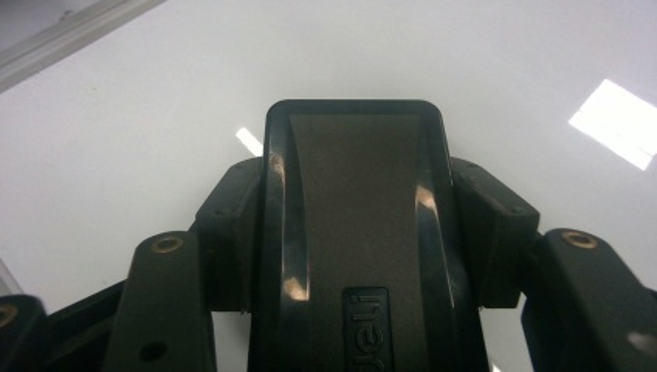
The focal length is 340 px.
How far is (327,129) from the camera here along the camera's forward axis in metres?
0.100

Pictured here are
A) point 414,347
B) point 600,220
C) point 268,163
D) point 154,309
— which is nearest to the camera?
point 154,309

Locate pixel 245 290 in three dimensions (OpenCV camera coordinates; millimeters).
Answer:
(-19, 25, 80)

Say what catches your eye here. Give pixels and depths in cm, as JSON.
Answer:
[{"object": "black eraser", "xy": [357, 233], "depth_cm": 8.7}]

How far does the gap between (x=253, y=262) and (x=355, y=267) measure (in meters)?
0.026

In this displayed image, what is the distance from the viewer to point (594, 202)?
140 millimetres

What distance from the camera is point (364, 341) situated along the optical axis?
0.248 feet

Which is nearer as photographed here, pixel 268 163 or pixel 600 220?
pixel 268 163

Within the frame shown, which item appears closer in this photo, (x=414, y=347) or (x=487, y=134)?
(x=414, y=347)

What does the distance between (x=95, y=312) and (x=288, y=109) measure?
71mm

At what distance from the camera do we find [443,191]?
3.62 inches

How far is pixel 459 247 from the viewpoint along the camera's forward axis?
0.280ft

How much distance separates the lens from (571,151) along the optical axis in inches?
5.89

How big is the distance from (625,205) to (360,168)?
0.124 meters

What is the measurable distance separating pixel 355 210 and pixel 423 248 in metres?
0.020

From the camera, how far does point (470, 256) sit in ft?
0.278

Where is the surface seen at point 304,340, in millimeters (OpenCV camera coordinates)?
(-5, 34, 75)

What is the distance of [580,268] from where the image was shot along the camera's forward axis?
0.064m
